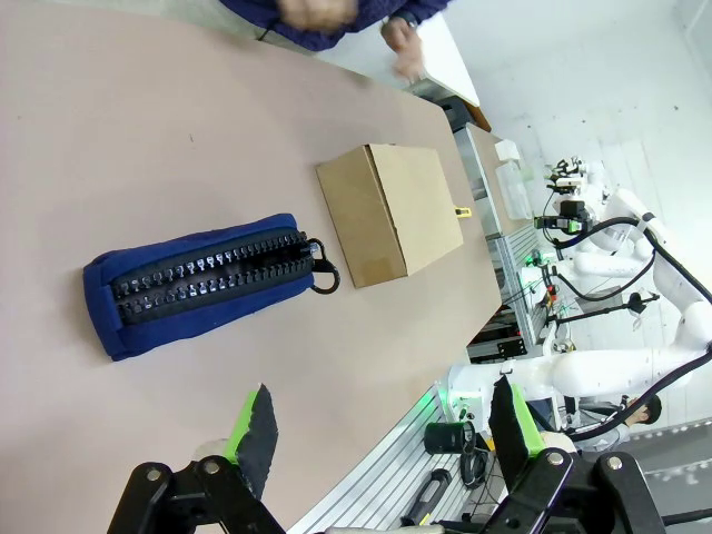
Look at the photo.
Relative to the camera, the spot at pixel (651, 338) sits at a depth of 2818 millimeters.
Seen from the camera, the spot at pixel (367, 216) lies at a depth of 528 millimeters.
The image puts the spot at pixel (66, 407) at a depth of 241 millimeters.
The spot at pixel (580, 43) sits 2551 millimeters from the camera.
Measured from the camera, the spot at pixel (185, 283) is 266 millimeters away.
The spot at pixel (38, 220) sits 251 millimeters from the camera.
